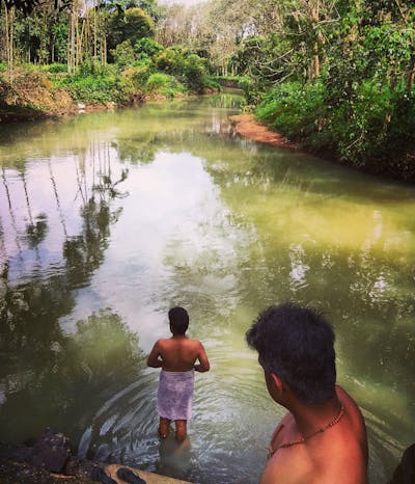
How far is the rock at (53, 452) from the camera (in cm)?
297.9
